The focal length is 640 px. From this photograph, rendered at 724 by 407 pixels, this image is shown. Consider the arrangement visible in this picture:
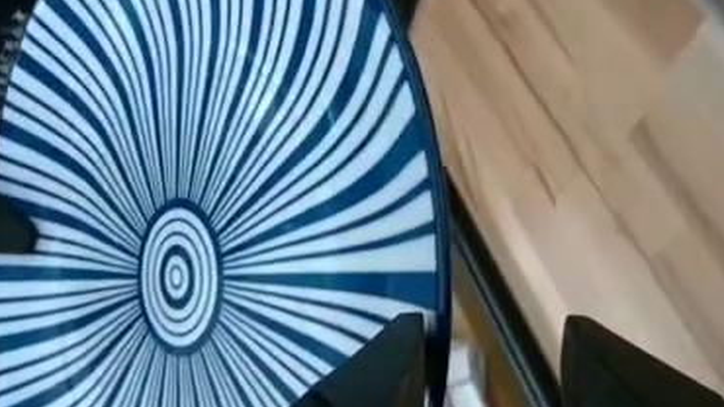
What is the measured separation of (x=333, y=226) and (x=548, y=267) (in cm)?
37.5

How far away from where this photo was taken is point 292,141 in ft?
0.52

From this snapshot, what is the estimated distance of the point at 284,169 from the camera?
15.9 centimetres

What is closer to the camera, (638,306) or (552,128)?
(638,306)

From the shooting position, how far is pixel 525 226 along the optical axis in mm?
508

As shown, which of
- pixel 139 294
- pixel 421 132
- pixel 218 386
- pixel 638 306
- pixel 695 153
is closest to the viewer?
pixel 421 132

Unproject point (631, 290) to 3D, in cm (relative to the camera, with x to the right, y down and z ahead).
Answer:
(18.0, 5.8, 40.2)

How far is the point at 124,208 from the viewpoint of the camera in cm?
20.9

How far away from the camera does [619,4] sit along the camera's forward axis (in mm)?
392

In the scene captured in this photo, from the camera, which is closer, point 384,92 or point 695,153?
point 384,92

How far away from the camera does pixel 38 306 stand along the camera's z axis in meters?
0.23

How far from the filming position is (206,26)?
0.591ft

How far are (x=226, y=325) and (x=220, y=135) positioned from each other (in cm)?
5.1

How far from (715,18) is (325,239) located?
0.29 metres

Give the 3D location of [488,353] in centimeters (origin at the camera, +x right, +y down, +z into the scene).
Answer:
(11.8, 13.9, 57.2)

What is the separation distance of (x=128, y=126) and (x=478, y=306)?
16.87 inches

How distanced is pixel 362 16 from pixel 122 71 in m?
0.10

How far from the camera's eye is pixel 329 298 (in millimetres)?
146

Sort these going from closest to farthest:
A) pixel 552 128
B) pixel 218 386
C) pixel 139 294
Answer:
pixel 218 386, pixel 139 294, pixel 552 128

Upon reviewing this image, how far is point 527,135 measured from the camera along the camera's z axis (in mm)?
494

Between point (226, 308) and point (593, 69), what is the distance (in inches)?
13.07

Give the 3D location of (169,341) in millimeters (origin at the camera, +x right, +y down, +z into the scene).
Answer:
(-55, 40, 189)

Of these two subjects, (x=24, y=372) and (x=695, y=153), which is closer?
(x=24, y=372)
